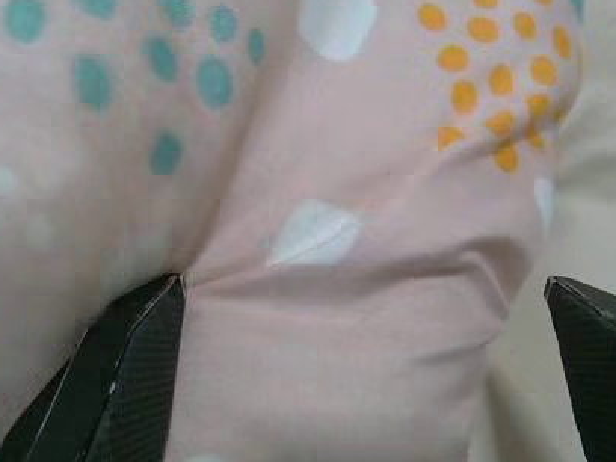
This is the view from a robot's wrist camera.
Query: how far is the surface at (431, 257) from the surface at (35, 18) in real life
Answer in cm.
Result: 7.9 cm.
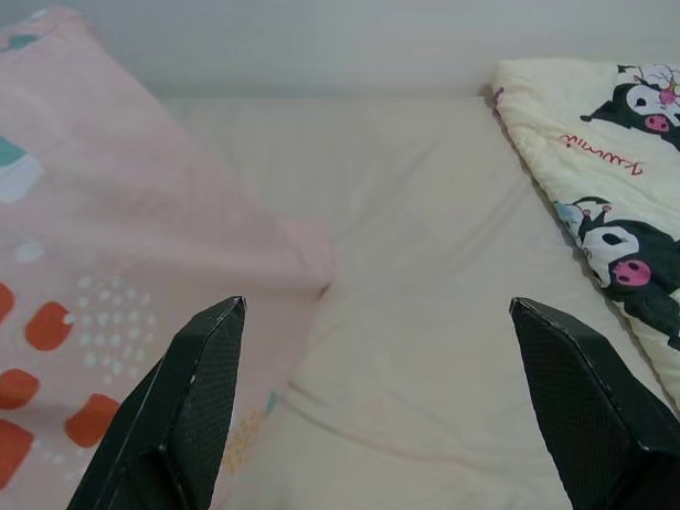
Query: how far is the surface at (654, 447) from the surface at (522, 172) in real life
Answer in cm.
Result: 82.8 cm.
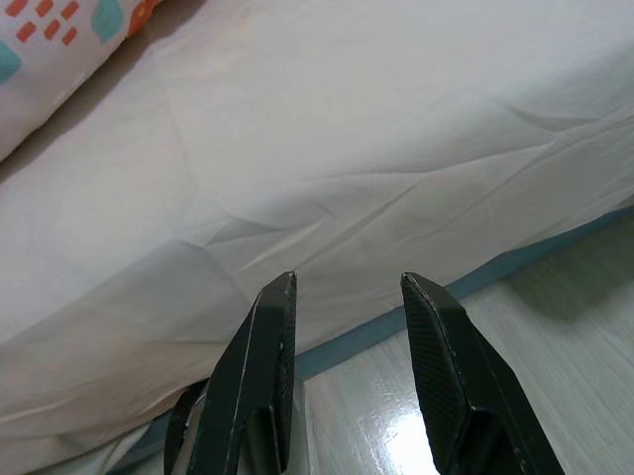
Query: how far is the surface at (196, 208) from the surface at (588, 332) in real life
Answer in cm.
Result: 56.6 cm.
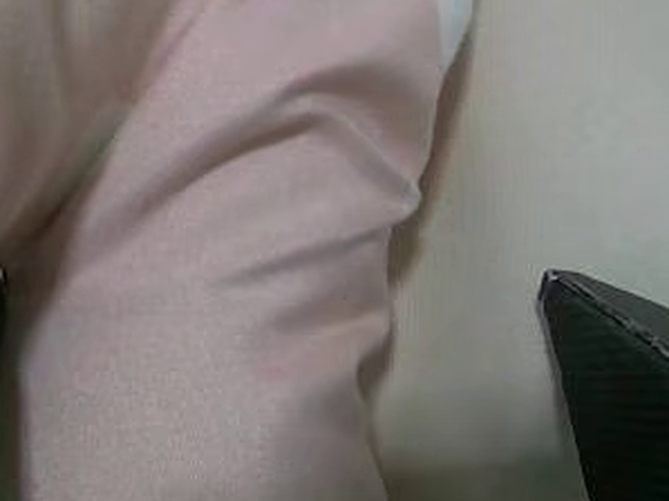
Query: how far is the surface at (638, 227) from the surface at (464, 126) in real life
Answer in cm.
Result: 2.8 cm.
